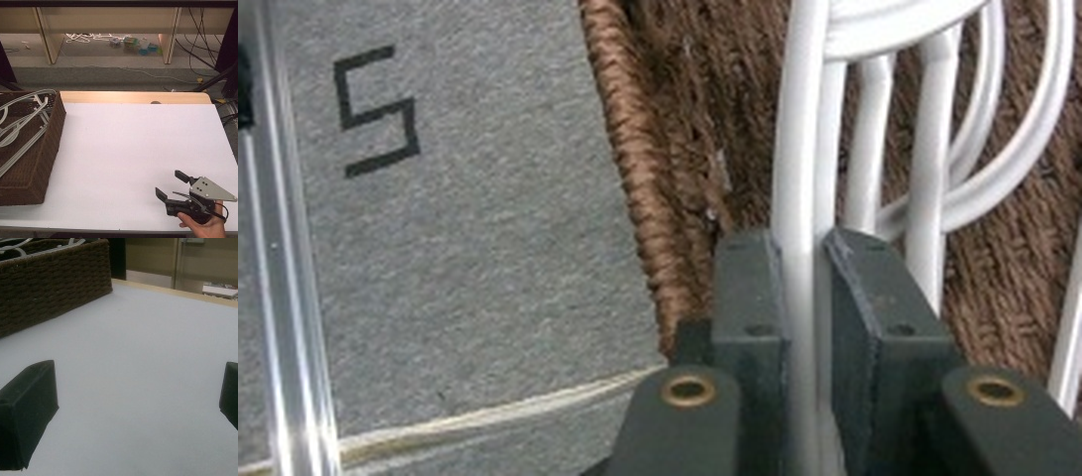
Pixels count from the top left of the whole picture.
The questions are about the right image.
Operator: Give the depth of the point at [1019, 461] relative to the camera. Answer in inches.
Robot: 2.3 in
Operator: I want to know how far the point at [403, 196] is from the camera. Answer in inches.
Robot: 42.1 in
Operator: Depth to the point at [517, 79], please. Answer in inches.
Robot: 42.6 in
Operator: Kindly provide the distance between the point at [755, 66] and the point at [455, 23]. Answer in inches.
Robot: 39.3 in
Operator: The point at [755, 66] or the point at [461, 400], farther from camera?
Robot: the point at [461, 400]
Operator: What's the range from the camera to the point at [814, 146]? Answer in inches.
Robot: 3.7 in
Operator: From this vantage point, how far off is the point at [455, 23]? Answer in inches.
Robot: 44.5 in
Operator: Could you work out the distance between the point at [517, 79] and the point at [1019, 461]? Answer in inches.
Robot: 42.8 in
